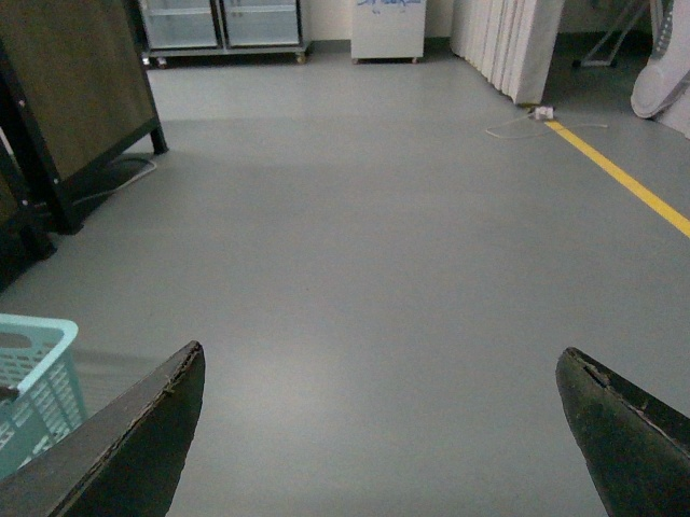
what is distance of the basket located at <38, 382> to the camera -> around 536 millimeters
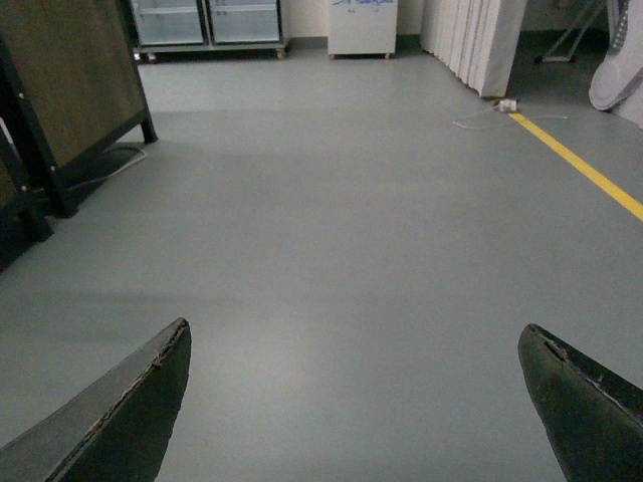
what is distance of the point at <533, 389> to the camera -> around 93 millimeters
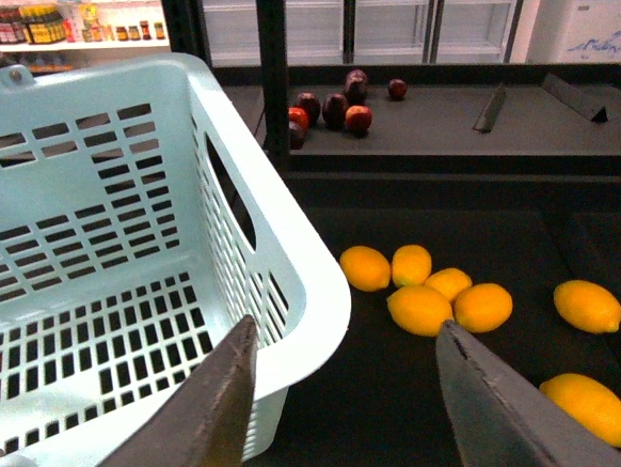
what is distance of the black post located at <271, 72> to the camera -> around 814 millimeters
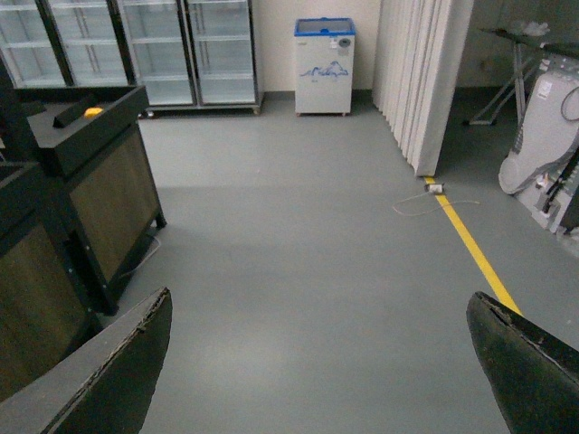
what is distance of the point at <53, 382> to the camera -> around 65 millimeters
